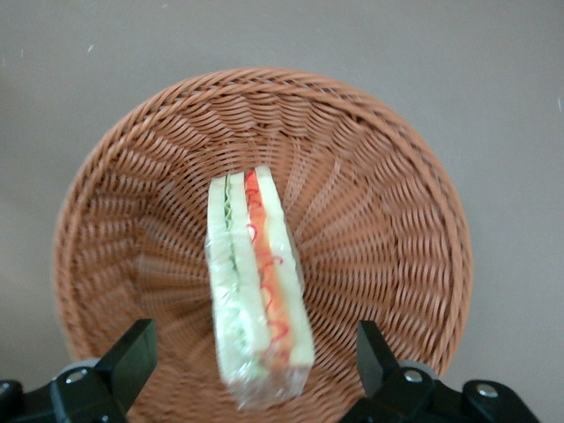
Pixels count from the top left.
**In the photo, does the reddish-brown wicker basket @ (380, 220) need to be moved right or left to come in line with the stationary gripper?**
left

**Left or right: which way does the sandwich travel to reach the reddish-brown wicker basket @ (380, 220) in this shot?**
right

